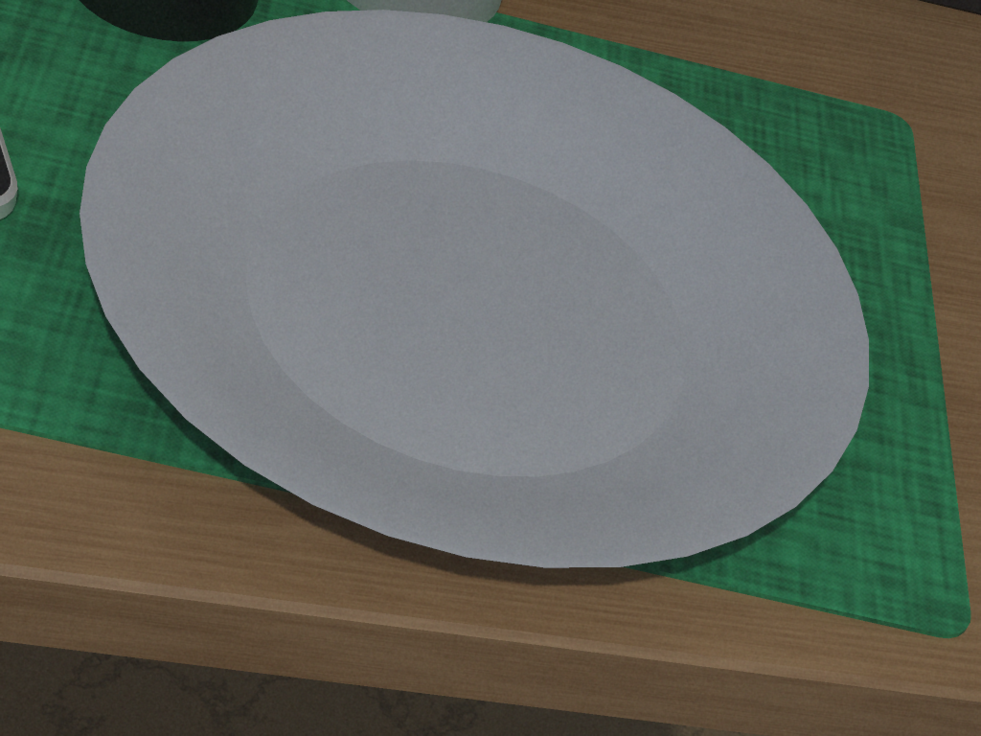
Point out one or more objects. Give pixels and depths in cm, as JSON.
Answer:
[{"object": "plate", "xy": [474, 288], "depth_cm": 61.2}]

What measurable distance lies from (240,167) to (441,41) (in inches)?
3.32

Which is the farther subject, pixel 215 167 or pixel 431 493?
pixel 215 167

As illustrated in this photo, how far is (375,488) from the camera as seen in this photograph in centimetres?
53.4

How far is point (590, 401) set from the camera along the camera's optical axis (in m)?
0.591

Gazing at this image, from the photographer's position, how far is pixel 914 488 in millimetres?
604

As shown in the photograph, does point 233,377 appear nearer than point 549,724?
Yes

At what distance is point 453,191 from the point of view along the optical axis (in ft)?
2.101

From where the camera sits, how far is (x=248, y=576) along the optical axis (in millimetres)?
525

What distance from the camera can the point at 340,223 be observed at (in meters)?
0.617

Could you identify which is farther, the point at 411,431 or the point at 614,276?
the point at 614,276

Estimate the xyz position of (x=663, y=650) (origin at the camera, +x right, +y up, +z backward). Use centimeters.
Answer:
(4.3, -7.0, -54.2)

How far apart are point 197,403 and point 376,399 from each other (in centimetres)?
5.9

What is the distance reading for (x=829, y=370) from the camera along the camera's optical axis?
599 millimetres

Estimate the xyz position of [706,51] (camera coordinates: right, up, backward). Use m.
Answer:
(0.073, 0.107, -0.736)

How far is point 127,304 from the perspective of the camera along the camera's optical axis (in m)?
0.548

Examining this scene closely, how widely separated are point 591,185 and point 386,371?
10.9cm

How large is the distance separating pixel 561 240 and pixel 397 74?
7.3 cm
